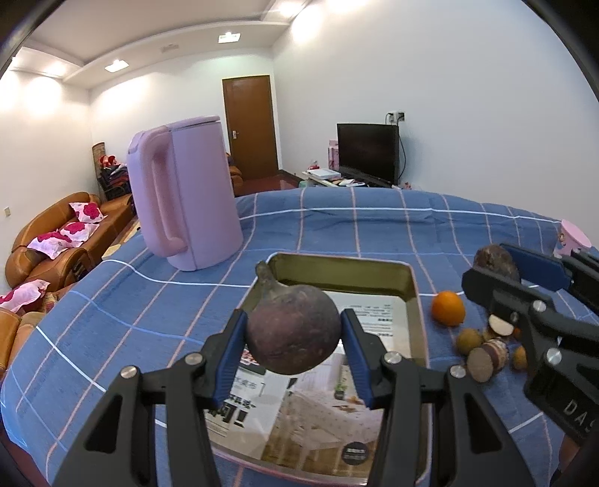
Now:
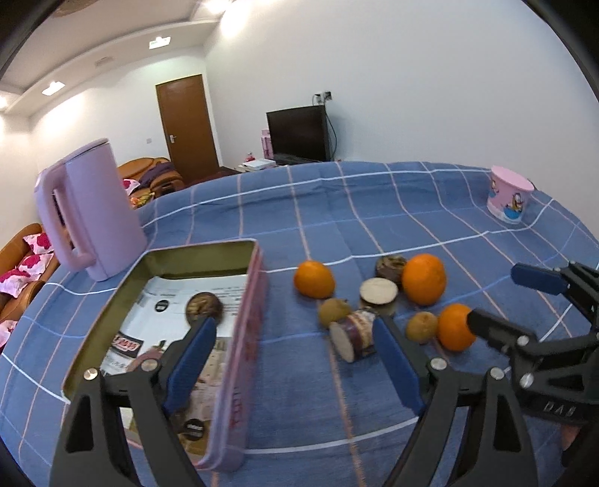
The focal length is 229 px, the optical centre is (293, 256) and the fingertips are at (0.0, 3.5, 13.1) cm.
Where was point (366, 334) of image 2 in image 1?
[501, 359]
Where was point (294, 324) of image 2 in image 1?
[435, 348]
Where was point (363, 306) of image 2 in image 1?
[493, 336]
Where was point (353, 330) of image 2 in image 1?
[494, 355]
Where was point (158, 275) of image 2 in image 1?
[277, 279]
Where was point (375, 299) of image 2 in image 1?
[501, 331]
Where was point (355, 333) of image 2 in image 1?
[496, 357]
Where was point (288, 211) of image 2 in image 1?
[400, 235]
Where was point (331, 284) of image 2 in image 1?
[463, 314]
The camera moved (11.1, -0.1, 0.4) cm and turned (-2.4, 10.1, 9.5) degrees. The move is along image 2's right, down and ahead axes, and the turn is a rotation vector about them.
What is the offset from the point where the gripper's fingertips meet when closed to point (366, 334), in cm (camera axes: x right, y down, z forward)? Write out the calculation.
In image 1: (501, 359)
Lens distortion: too large to triangulate
Depth by eye ≈ 14.2 cm
Right of the camera ≈ 4.9 cm
Down from the camera ≈ 5.3 cm
From the fingertips = (right, down, depth) − fingertips = (4.9, 5.3, 14.2) − (0.0, 3.5, 13.1) = (4.9, 1.8, 1.1) cm
Between the fingers? no
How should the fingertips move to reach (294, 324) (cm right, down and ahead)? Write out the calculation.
In image 1: (435, 348)
Lens distortion: too large to triangulate
Depth by eye ≈ 19.2 cm
Right of the camera ≈ 0.1 cm
Down from the camera ≈ 5.9 cm
From the fingertips = (right, down, depth) − fingertips = (0.1, 5.9, 19.2) − (0.0, 3.5, 13.1) = (0.1, 2.4, 6.1) cm
Between the fingers? no
